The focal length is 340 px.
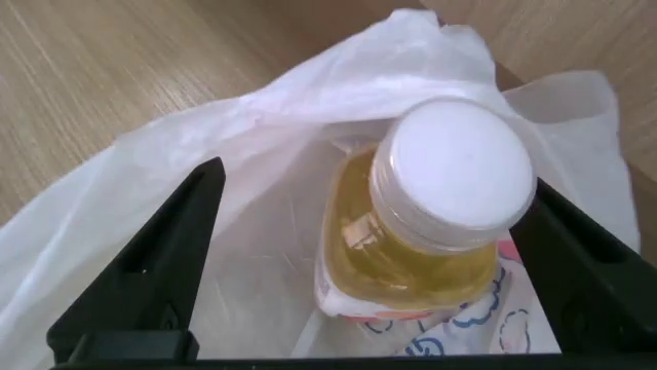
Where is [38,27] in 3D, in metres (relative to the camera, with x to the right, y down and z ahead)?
(-0.266, -0.145, 0.305)

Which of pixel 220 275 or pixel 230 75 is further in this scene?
pixel 230 75

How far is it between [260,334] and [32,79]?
0.288 m

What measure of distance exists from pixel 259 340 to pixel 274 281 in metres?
0.037

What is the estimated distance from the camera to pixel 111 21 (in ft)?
1.045

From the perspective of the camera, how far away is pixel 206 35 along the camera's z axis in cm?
32.5

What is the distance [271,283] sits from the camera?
223 mm

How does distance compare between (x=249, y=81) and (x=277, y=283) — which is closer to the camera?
(x=277, y=283)

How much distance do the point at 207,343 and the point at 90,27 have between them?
0.308 metres

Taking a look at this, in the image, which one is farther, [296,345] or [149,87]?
[149,87]

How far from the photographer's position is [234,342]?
20.8 centimetres

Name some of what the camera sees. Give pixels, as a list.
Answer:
- bottle [452, 185]
- bag [206, 154]

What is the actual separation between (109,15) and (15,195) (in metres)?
0.190

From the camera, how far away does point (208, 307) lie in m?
0.212

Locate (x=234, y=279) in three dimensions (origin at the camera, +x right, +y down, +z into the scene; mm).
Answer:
(-62, 63, 222)

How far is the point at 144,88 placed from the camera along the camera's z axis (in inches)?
11.49

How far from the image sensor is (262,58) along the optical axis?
0.321m

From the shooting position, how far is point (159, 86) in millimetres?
294
